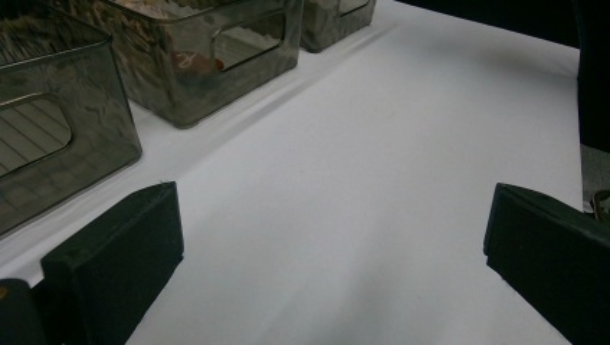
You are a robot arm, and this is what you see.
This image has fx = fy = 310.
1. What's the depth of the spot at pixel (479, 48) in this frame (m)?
It's about 0.410 meters away.
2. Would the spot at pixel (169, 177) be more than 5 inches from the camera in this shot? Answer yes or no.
yes
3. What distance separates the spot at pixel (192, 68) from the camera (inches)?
Roughly 8.1 inches.
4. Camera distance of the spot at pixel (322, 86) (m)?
Depth: 0.296 meters.
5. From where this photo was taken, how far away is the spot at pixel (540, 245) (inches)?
2.7 inches from the camera.
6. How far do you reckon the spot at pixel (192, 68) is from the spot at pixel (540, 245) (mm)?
It's about 205 millimeters.
